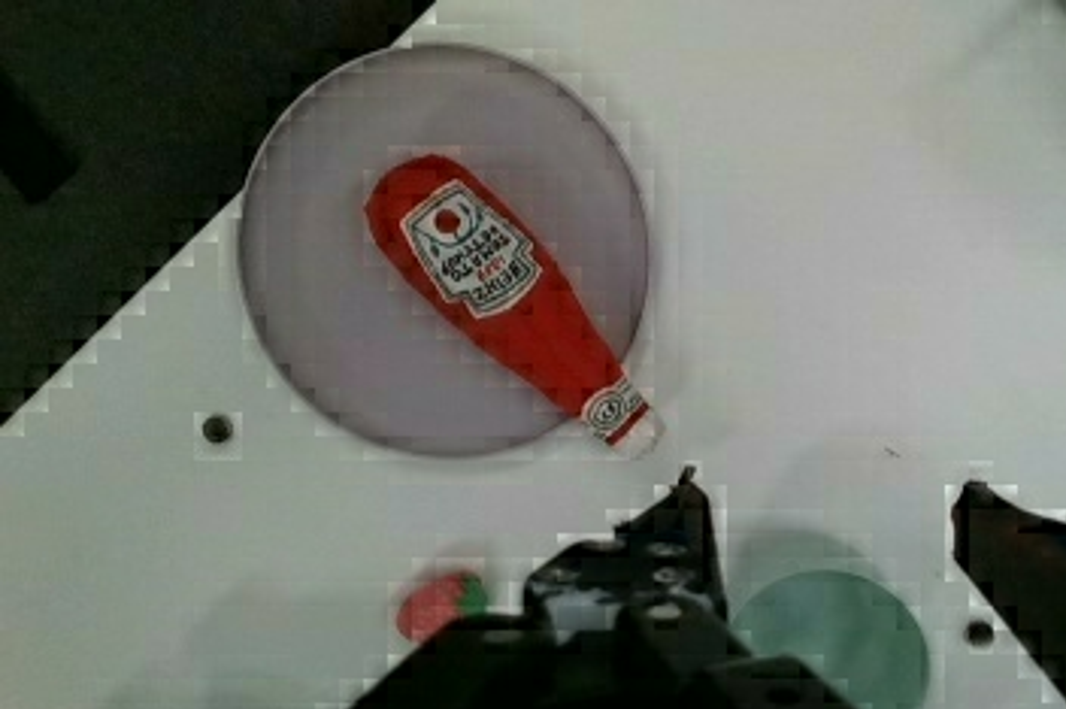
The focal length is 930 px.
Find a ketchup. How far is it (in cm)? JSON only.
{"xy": [464, 249], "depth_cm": 52.7}
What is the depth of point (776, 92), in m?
0.566
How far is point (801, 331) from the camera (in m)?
0.578
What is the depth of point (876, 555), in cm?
57.8
